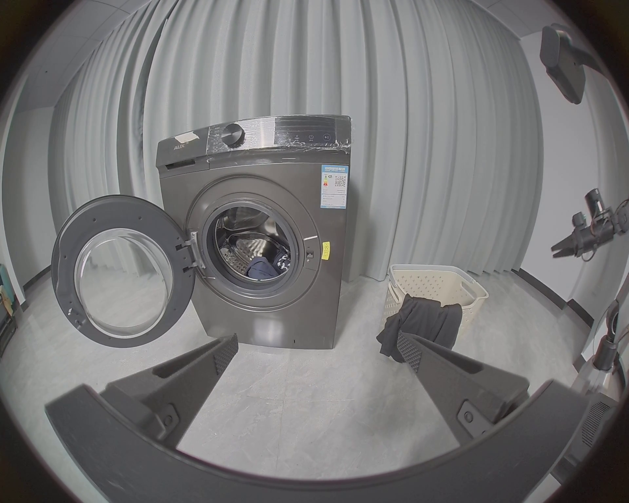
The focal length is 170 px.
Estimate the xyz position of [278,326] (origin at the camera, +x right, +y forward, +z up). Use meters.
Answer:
(-0.138, 0.613, -0.292)

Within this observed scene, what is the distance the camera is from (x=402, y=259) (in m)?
1.132

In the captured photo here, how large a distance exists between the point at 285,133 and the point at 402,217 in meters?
0.956

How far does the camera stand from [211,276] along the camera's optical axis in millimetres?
547

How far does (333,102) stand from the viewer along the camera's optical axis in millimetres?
750

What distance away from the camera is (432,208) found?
3.271 ft

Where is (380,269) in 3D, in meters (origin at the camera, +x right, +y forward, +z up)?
(0.467, 1.150, -0.135)

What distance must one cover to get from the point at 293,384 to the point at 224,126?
2.849ft

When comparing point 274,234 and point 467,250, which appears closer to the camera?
point 274,234

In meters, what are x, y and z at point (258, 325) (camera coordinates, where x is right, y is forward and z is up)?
(-0.222, 0.616, -0.295)

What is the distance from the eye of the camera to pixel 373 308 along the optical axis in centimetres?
93.3

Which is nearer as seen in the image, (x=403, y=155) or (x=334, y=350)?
(x=334, y=350)

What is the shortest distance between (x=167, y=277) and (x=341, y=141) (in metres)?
0.623

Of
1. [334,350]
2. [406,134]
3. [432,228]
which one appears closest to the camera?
[334,350]

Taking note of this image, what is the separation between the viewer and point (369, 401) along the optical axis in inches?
18.13

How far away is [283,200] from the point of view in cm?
43.9

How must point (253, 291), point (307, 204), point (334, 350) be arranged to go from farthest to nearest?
point (334, 350) → point (253, 291) → point (307, 204)

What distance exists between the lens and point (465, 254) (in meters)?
1.132

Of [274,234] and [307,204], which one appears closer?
[307,204]

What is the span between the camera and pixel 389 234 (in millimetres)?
1039

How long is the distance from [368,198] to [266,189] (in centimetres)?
76.2

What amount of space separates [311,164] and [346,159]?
8.8 centimetres

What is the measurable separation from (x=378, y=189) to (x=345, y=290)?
691 mm
